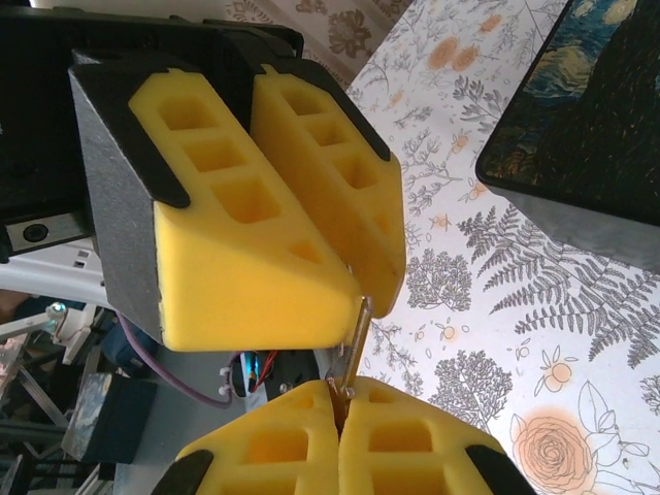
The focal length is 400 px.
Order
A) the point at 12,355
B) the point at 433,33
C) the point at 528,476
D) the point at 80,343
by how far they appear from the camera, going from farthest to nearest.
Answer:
the point at 12,355, the point at 80,343, the point at 433,33, the point at 528,476

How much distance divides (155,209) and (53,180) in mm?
56

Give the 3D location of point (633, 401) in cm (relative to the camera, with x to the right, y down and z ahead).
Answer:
(15.1, 7.8, 20.0)

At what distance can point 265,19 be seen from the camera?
0.57m

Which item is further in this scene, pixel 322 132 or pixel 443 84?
pixel 443 84

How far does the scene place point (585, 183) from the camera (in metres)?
0.17

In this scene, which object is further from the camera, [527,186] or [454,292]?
[454,292]

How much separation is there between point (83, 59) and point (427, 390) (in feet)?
0.92

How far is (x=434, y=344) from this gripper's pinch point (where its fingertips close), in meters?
0.23

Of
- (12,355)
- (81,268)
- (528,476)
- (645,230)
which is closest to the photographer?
(645,230)

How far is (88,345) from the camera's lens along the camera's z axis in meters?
1.21

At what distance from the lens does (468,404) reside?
0.26 meters

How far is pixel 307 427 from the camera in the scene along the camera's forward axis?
2.79 inches

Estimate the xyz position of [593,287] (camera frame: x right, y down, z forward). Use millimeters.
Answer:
(153, 23, 234)

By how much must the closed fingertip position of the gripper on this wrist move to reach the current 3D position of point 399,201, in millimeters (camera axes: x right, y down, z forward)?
(14, -46, 1)

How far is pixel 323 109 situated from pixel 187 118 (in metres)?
0.04

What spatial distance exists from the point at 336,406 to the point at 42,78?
3.66 inches

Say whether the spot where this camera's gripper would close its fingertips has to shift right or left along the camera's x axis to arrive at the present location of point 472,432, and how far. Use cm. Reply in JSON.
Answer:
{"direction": "right", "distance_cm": 2.2}

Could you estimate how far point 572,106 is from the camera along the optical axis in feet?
0.63

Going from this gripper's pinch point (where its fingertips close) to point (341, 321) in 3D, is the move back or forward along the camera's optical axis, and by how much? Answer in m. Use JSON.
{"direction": "back", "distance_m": 0.019}

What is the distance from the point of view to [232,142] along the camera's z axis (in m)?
0.08

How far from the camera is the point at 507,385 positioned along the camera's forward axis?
25.0 cm

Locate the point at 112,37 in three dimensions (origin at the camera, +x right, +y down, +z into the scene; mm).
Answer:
(-51, -49, 92)

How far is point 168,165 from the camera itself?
6.9 centimetres

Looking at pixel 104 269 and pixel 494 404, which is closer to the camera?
pixel 104 269

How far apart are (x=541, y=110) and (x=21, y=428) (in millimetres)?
3760

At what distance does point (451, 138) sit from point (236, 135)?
1.085 ft
